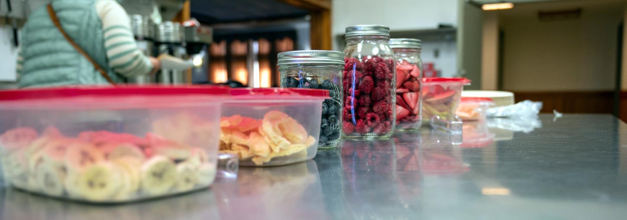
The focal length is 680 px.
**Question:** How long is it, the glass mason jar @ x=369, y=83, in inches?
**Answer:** approximately 7in

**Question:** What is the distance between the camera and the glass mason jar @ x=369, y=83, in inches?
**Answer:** approximately 40in

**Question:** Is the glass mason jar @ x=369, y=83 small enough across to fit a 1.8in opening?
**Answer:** no

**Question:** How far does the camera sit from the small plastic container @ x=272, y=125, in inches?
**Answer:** approximately 31in

